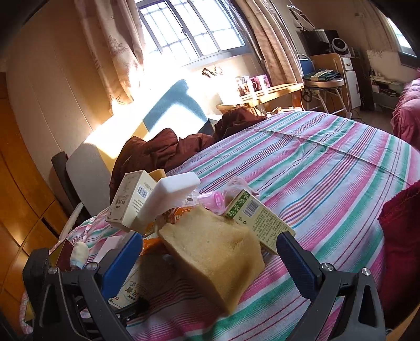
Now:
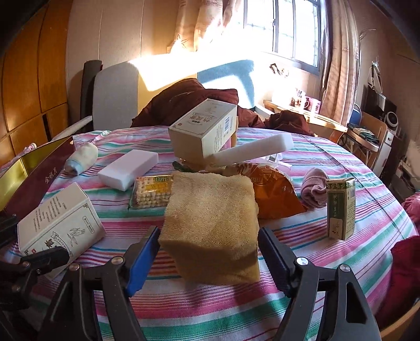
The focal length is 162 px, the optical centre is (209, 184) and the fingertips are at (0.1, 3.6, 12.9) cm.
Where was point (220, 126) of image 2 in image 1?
[134, 200]
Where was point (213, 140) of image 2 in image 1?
[134, 214]
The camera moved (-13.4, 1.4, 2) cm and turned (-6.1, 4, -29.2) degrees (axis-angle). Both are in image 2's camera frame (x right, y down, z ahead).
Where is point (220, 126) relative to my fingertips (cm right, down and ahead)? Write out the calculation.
Match in image 1: (134, 200)
Lens distortion: too large to triangulate
Depth ~ 19.7 cm
Right of the camera ~ 1.4 cm
Down from the camera ~ -7.4 cm
From the fingertips = (right, down, depth) - fingertips = (1.4, -7.4, 19.7) - (0.1, 3.6, 12.9) = (1.3, -11.0, 6.8) cm
Between the fingers? no
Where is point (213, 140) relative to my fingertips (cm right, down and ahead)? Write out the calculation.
Match in image 1: (134, 214)
Lens distortion: too large to triangulate
Depth ~ 19.3 cm
Right of the camera ~ 0.5 cm
Down from the camera ~ -5.4 cm
From the fingertips = (right, down, depth) - fingertips = (0.5, -5.4, 19.3) - (0.1, 3.6, 12.9) = (0.4, -9.0, 6.4) cm
Between the fingers? no
